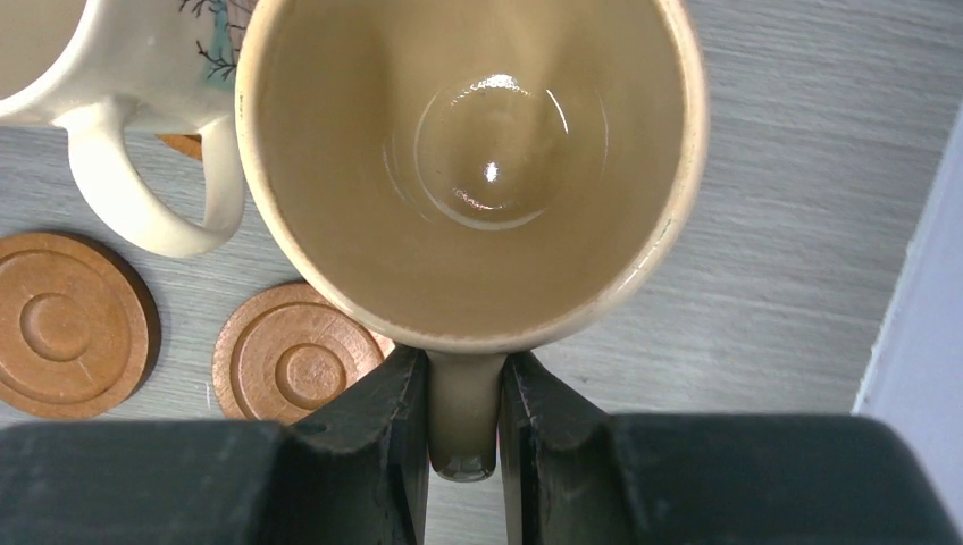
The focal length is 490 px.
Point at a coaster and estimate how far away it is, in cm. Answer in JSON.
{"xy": [295, 351], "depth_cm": 27.9}
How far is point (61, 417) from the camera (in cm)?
28.4
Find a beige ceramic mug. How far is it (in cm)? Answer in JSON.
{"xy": [472, 135], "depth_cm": 14.7}
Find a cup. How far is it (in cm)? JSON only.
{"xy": [118, 65], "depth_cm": 13.0}
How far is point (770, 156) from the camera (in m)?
0.262
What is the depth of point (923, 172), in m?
0.264
